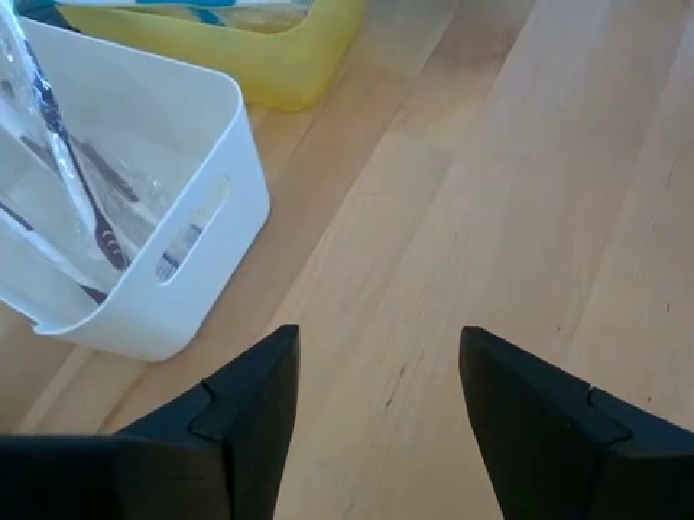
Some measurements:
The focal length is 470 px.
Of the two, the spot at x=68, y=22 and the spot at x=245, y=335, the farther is the spot at x=68, y=22.
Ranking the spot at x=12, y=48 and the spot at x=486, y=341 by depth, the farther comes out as the spot at x=12, y=48.
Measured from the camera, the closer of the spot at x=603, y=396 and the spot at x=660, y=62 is the spot at x=603, y=396.
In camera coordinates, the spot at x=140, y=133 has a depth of 29.1 centimeters.
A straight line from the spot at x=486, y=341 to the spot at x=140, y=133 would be 26.9 centimeters long.
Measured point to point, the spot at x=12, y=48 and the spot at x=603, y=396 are 31.7 centimeters apart.
